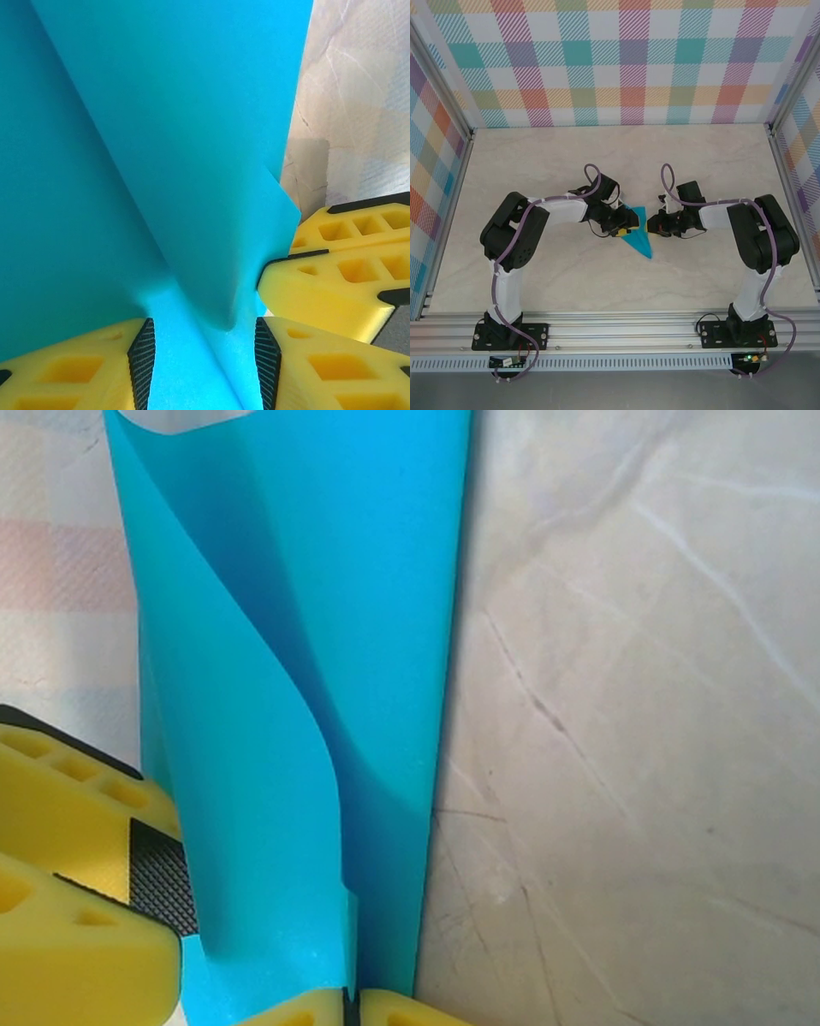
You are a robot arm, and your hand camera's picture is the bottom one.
**Question:** What's the forward offset of the paper at (273, 647) from the fingertips along the tool axis, in inches? Just the number.
**Answer:** 1.0

**Question:** Which side would I find the paper at (273, 647) on relative to my fingers, left or right?
**Answer:** left

**Question:** In the gripper's frame of reference, is the paper at (273, 647) up or down from the jaws' axis, and how much, in inches? Just the number. Count up as positive.
**Answer:** 2.0

